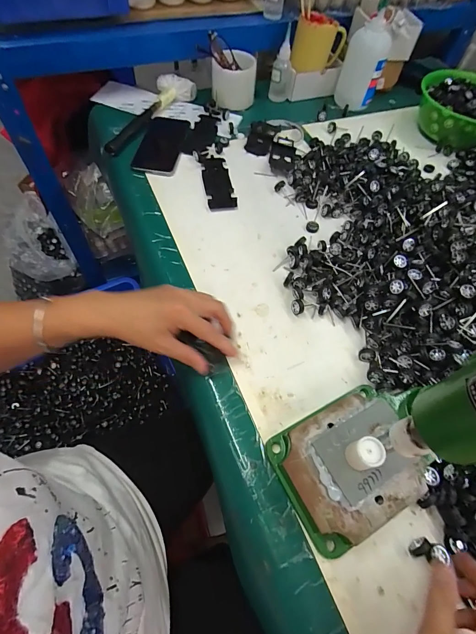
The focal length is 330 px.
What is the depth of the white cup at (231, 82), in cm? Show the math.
Opposite edges: (233, 49), (233, 111)
Physical span ≈ 12.6 cm
Span in pixels = 111 - 49 = 62 px
Depth = focal length * physical span / span in pixels = 330 * 12.6 / 62 = 67.1 cm
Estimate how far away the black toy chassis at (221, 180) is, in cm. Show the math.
Opposite edges: (212, 155), (224, 210)
Physical span ≈ 9.6 cm
Span in pixels = sqrt((224 - 212)^2 + (210 - 155)^2) = 56 px
Depth = focal length * physical span / span in pixels = 330 * 9.6 / 56 = 56.6 cm
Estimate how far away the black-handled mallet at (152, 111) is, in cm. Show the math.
Opposite edges: (187, 80), (115, 156)
Physical span ≈ 20.2 cm
Span in pixels = sqrt((187 - 115)^2 + (156 - 80)^2) = 105 px
Depth = focal length * physical span / span in pixels = 330 * 20.2 / 105 = 63.5 cm
